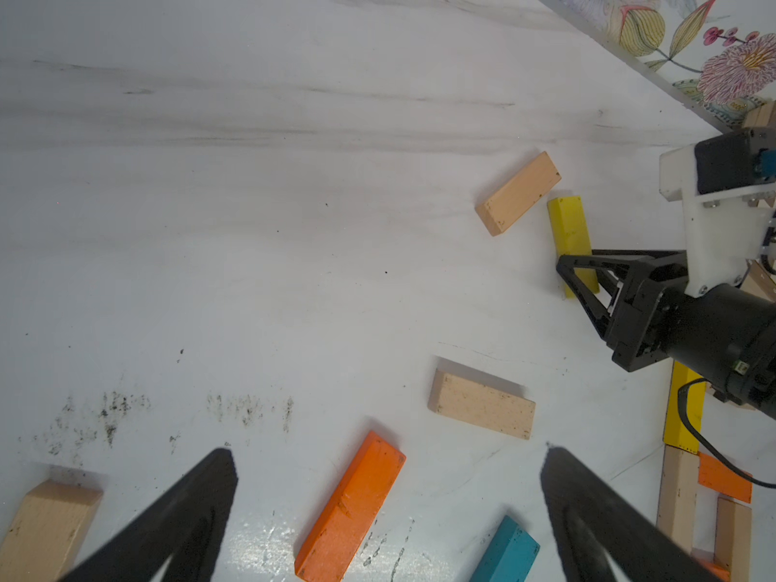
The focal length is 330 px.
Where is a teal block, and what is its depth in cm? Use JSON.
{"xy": [506, 562], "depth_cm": 24.4}
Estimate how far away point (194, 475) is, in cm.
8.1
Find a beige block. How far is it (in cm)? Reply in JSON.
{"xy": [467, 401], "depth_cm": 24.8}
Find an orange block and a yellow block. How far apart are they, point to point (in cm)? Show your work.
Orange block: at (347, 516), depth ~ 21.3 cm
Yellow block: at (567, 217), depth ~ 30.2 cm
Offset in the image plane ~ 27.7 cm
Depth offset = 30.2 - 21.3 = 8.9 cm
Total distance = sqrt(offset in the image plane**2 + depth offset**2) = sqrt(27.7**2 + 8.9**2) = 29.1 cm
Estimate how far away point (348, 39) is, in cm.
26.2
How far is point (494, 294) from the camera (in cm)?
28.2
